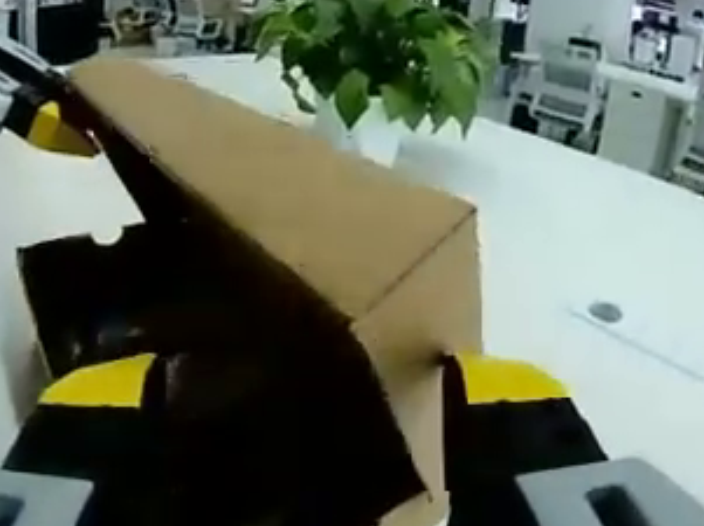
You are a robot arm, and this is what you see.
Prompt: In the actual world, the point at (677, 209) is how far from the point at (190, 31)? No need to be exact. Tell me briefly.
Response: distance from the point at (677, 209) to the point at (190, 31) is roughly 5486 mm

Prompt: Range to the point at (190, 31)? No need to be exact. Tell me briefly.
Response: Looking through the camera, the point at (190, 31) is about 4962 mm away.

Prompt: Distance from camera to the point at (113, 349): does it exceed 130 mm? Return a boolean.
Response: True

